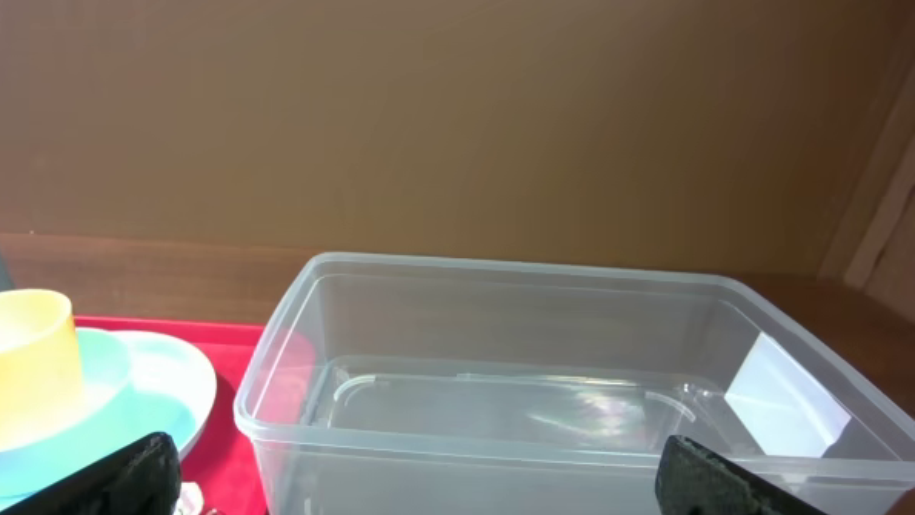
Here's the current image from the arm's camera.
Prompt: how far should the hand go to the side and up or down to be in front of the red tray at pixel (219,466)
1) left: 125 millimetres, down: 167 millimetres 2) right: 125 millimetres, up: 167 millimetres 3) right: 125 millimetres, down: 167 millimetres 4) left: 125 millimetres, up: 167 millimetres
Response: 1) left: 125 millimetres, down: 167 millimetres

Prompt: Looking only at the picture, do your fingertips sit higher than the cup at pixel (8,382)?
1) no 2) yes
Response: 1) no

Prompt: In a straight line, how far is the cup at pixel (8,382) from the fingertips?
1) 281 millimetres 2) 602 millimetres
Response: 1) 281 millimetres

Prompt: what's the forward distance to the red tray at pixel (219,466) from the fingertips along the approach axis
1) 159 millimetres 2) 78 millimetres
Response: 1) 159 millimetres

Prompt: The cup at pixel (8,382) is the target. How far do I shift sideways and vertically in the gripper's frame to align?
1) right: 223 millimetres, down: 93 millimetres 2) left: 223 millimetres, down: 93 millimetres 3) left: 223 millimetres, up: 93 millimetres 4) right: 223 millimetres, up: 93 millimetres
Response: 2) left: 223 millimetres, down: 93 millimetres

